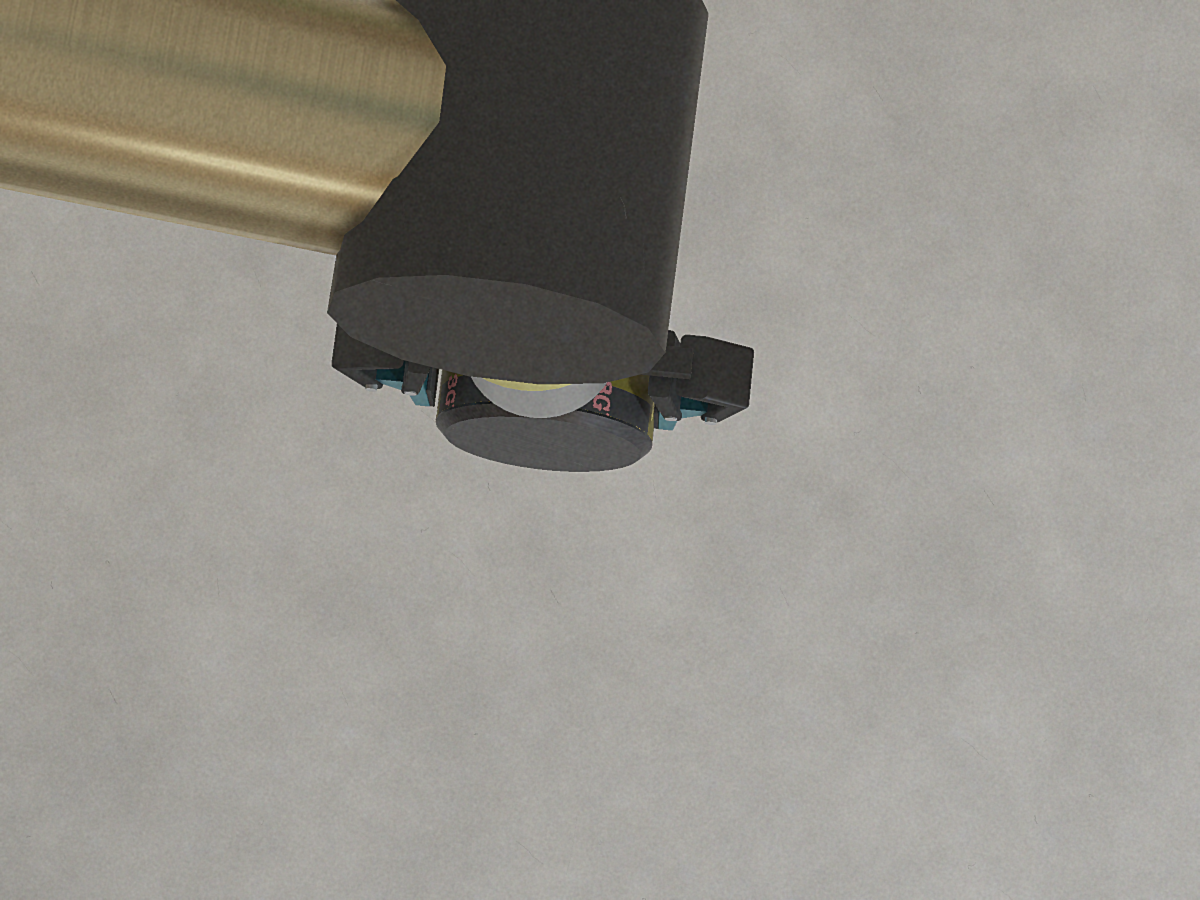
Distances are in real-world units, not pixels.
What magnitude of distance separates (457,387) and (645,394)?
0.237 ft

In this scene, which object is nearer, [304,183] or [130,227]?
[304,183]

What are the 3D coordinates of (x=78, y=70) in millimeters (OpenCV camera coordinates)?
(-145, -105, 773)

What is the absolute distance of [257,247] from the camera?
1412 mm

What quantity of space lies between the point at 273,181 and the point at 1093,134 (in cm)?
72.4

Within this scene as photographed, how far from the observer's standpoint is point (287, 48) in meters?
0.786

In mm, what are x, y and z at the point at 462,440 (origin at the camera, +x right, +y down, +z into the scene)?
(-54, -4, 1091)

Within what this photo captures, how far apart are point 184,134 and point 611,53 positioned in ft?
0.407

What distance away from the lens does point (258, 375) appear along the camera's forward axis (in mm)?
1395

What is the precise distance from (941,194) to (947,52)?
78mm

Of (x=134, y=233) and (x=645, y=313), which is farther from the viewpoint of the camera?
(x=134, y=233)

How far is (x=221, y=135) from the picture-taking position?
78.3 centimetres

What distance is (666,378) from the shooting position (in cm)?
102.1

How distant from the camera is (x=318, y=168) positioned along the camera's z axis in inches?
31.12

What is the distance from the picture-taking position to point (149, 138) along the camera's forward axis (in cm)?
78.2

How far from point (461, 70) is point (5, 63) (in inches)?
5.01

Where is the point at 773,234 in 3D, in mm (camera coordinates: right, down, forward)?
(88, -109, 1411)

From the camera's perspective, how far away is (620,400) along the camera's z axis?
1.057 m

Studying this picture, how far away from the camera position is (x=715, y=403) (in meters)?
1.023

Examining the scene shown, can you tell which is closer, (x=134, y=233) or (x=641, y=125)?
(x=641, y=125)

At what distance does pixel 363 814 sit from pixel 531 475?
7.32 inches
